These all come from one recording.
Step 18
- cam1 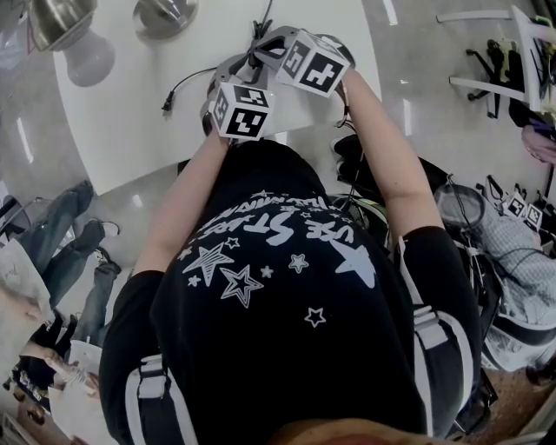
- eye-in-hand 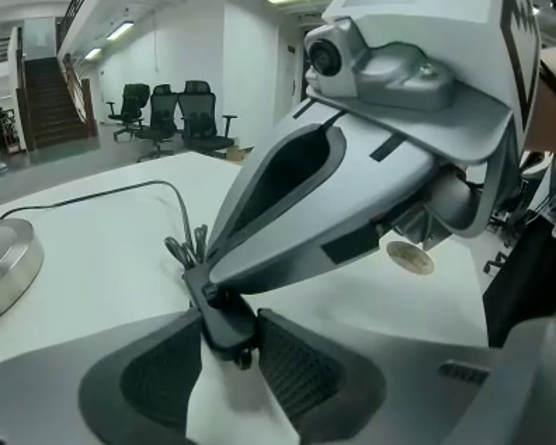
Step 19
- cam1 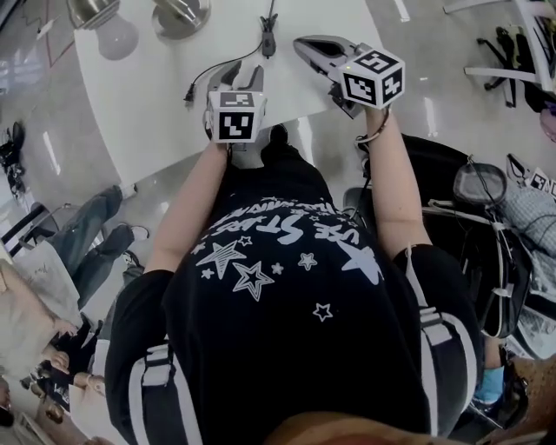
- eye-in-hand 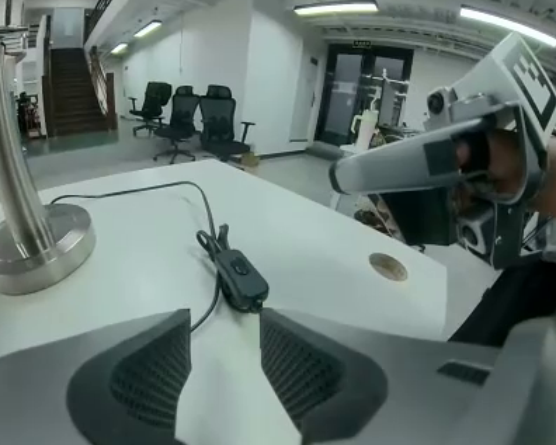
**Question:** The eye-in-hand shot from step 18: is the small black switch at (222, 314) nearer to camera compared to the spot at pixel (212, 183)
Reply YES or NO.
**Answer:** YES.

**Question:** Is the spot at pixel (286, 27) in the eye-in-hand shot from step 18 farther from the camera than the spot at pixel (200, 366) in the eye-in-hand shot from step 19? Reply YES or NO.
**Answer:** YES.

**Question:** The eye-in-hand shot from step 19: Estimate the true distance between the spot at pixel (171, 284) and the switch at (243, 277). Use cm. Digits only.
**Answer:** 8.1

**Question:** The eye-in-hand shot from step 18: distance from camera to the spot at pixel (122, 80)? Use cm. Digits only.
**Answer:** 345.2

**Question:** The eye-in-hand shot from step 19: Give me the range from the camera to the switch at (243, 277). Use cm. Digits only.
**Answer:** 16.8

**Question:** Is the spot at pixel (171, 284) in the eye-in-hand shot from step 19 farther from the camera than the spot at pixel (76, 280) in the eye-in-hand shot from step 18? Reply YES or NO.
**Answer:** YES.

